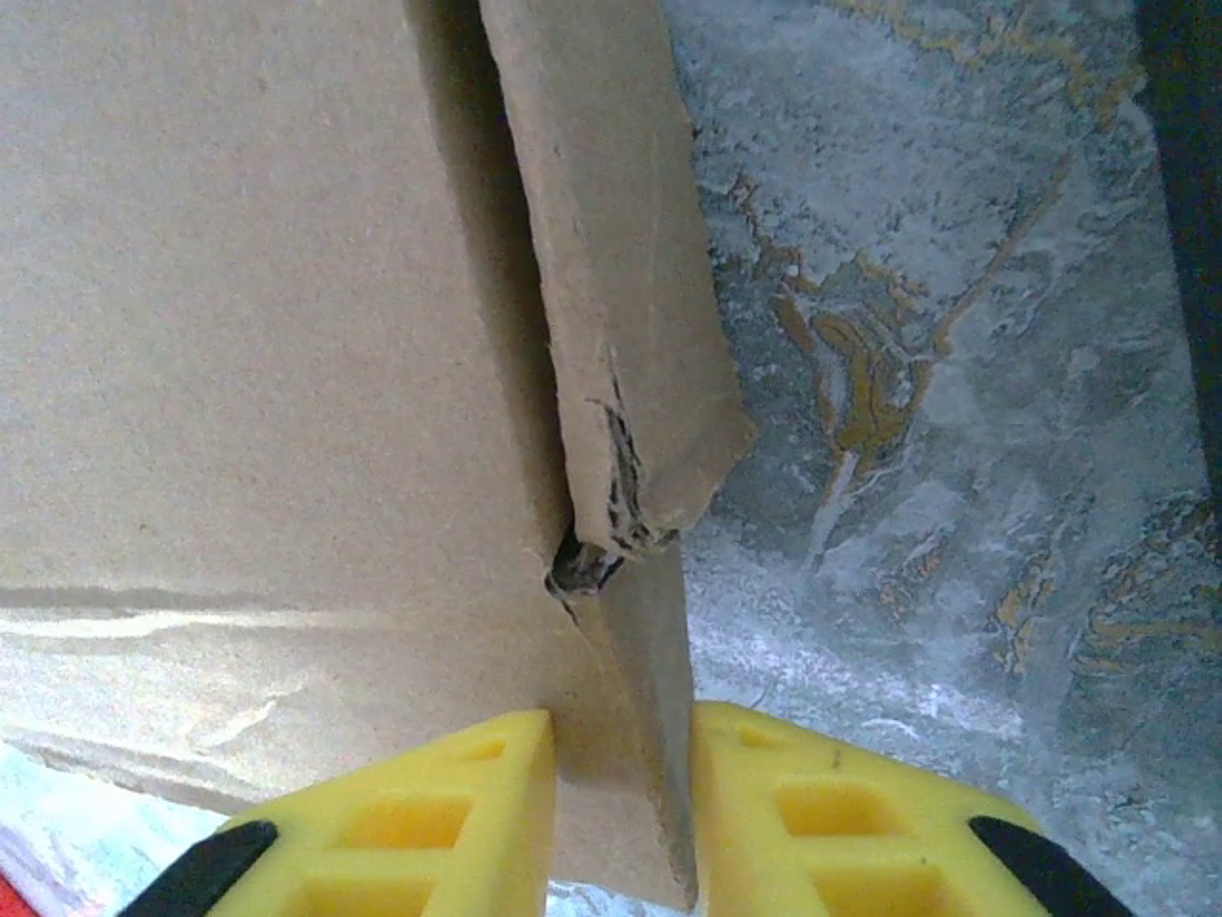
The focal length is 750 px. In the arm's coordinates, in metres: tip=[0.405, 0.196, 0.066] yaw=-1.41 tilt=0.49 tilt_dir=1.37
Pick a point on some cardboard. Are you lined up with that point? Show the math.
Cardboard: pixel (294, 476)
Where the gripper would land: (622, 741)
Gap right in the picture ≈ -0.049 m
Gap up in the picture ≈ 0.030 m
Picture right, in the arm's axes = (cos(yaw), sin(yaw)) = (cos(-1.41), sin(-1.41)) = (0.160, -0.987)
Picture up, in the arm's axes = (-sin(yaw), cos(yaw)) = (0.987, 0.160)
Move = gap right × picture right + gap up × picture up = -0.049 × (0.160, -0.987) + 0.030 × (0.987, 0.160) = (0.022, 0.053) m
Goal = tip + move = (0.405, 0.196) + (0.022, 0.053) = (0.427, 0.249) m
Length of the move = √(0.022² + 0.053²) = 0.057 m
Lined up (within 0.02 m)? 0.057 ≥ 0.02, so no
